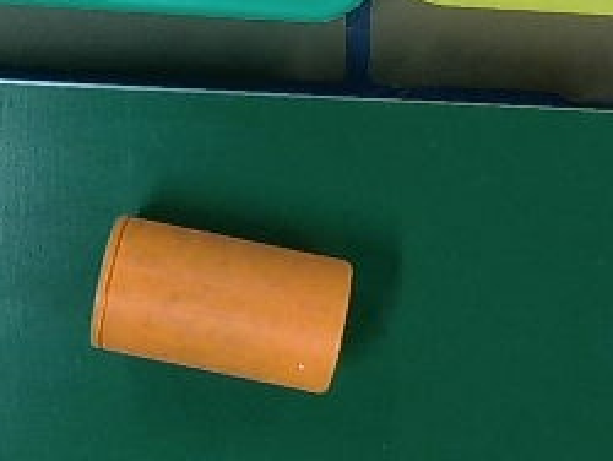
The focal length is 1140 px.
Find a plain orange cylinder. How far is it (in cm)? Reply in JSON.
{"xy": [212, 302], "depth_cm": 37.3}
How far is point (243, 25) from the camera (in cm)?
46.3
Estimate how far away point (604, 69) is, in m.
0.465
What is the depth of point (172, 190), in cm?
40.5
